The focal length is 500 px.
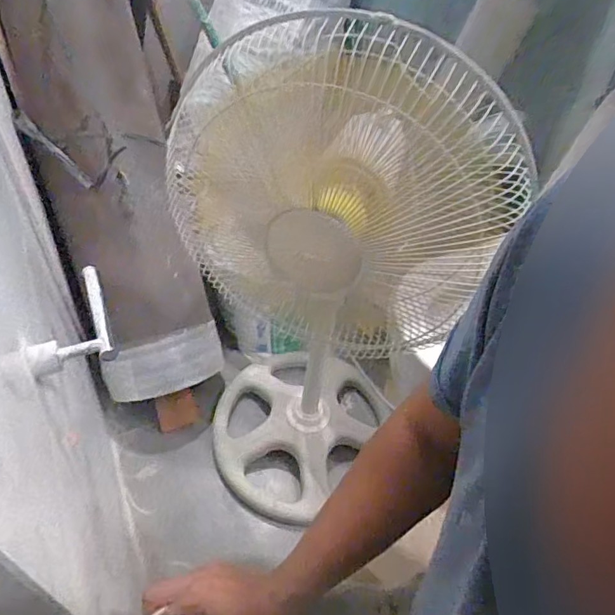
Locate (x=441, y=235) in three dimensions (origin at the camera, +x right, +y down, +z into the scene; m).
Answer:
(0.169, -0.091, 0.636)

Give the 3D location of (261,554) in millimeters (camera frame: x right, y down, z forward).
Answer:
(-92, 493, 1008)

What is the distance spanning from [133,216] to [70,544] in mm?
648

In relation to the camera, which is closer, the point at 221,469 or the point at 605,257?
the point at 605,257

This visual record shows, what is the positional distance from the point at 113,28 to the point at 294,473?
995 mm

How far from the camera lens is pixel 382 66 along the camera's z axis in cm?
50.9

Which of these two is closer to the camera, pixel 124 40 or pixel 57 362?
pixel 57 362

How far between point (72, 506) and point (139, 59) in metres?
0.920

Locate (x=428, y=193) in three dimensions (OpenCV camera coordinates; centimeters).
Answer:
(14.4, -13.7, 60.1)

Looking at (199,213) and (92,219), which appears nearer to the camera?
(199,213)

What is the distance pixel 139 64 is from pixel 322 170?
0.717m

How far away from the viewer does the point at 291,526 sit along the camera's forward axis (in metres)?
1.037

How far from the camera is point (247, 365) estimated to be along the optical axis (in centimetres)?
130.8

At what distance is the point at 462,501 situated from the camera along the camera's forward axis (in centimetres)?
35.0

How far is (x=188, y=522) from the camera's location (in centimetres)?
103.5

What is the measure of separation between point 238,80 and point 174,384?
0.735m

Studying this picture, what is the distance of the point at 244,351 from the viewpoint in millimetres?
1312

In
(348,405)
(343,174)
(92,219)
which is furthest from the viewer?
(348,405)

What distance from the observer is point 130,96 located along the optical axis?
99.5 centimetres

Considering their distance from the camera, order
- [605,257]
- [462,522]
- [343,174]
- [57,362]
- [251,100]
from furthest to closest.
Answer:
[343,174] > [57,362] > [251,100] > [462,522] > [605,257]

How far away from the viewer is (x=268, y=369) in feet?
4.077

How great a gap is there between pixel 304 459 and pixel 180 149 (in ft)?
2.443

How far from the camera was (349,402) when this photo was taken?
1235mm
